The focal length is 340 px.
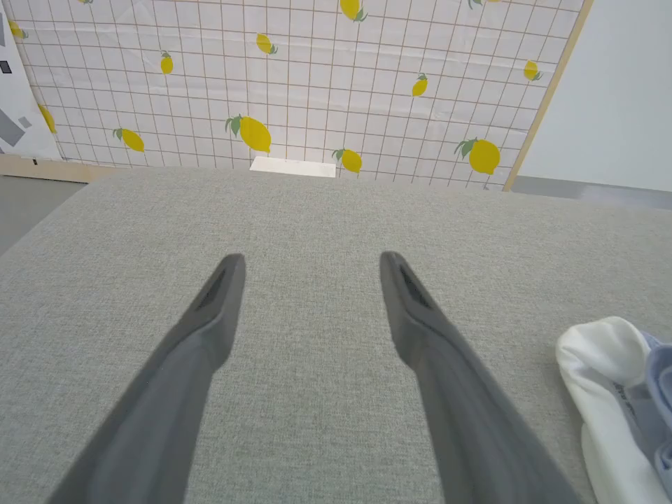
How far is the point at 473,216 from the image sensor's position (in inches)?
14.57

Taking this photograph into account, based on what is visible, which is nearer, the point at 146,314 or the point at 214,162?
the point at 146,314

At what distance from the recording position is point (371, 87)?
2.619ft

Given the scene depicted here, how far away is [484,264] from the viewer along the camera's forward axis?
0.305m

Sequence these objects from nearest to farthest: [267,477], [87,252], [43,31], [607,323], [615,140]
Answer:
[267,477] → [607,323] → [87,252] → [43,31] → [615,140]

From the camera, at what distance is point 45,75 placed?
752 mm

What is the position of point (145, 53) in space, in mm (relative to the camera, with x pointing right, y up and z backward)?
(-445, 468, -732)

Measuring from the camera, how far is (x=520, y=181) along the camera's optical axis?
3.785ft

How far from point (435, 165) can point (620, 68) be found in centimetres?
56.1

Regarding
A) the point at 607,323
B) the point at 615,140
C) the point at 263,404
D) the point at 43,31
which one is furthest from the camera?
the point at 615,140

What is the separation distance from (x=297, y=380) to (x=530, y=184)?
1189 millimetres

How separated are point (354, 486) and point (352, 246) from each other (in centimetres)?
18.1

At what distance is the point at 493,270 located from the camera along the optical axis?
29.8 cm

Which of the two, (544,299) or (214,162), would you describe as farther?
(214,162)

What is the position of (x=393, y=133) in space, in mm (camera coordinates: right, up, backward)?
(143, 302, -871)

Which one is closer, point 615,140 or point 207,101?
point 207,101

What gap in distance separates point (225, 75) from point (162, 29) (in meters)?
0.164

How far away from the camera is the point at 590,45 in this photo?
898mm

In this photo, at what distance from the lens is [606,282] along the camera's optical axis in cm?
30.3

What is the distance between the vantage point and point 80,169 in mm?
929

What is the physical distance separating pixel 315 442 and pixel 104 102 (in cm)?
98.8

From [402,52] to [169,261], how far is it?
28.25 inches

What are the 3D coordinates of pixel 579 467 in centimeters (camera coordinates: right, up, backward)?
(12.5, -11.1, -18.6)
